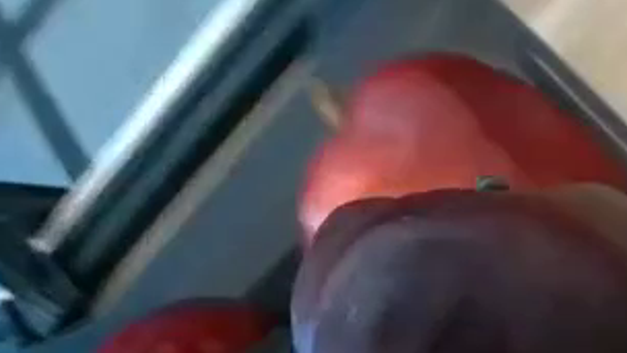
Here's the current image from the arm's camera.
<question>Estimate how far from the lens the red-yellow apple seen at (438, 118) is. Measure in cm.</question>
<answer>15.4 cm</answer>
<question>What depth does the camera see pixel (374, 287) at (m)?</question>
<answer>0.082 m</answer>
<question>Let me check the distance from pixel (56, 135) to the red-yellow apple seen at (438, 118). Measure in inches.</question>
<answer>63.1 in</answer>
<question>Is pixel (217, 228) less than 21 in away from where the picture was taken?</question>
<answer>yes</answer>
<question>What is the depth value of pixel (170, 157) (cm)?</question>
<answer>27.7 cm</answer>
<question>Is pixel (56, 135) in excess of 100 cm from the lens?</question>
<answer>yes</answer>
